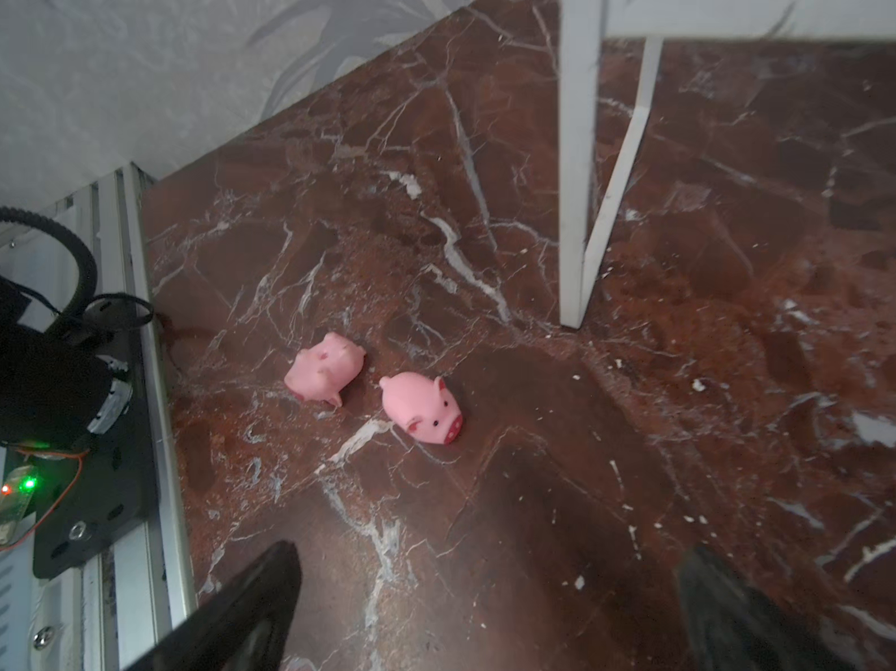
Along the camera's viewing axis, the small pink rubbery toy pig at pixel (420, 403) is 21 centimeters out.
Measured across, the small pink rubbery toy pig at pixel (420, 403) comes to 4 centimeters.
